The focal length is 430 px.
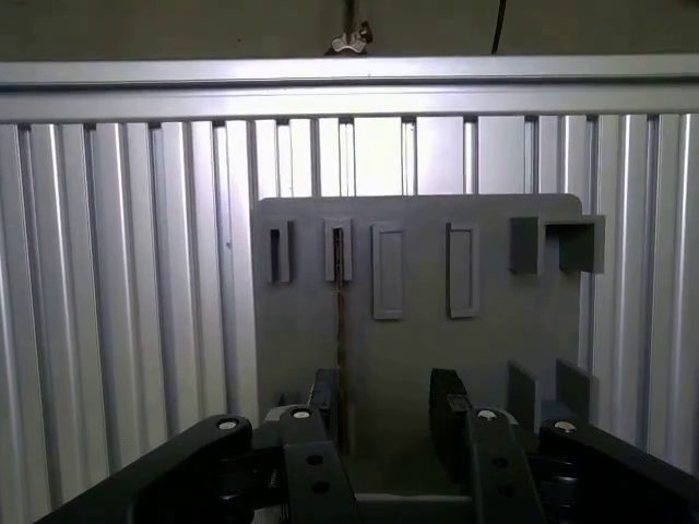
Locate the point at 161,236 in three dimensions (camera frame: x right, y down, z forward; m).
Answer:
(-0.120, -0.019, 0.273)

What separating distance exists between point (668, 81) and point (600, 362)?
7.39 inches

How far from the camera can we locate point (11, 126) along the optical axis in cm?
26.3

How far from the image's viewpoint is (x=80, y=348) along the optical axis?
275mm

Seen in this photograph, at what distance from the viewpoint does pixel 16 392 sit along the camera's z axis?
10.89 inches

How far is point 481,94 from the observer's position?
10.63 inches

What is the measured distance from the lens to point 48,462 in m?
0.28

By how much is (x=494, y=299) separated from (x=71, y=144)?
281mm

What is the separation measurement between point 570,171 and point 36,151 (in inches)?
13.23

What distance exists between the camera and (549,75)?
0.882 feet

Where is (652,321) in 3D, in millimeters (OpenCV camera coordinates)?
(201, 37, 284)

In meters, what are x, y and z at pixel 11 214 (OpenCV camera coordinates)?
(-0.212, -0.033, 0.267)

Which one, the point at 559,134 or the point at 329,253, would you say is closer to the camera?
the point at 329,253

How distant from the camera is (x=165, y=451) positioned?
0.09m

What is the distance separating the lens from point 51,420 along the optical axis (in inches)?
11.00

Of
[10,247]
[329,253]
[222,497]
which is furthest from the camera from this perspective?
[10,247]

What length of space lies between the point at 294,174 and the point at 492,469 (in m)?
0.22

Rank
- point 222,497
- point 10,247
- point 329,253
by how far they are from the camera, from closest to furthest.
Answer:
1. point 222,497
2. point 329,253
3. point 10,247

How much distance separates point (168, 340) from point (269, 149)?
13.8cm

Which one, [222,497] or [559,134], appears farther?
[559,134]

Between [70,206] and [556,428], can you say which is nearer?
[556,428]

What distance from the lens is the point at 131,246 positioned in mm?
272

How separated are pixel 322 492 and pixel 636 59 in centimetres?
31.7
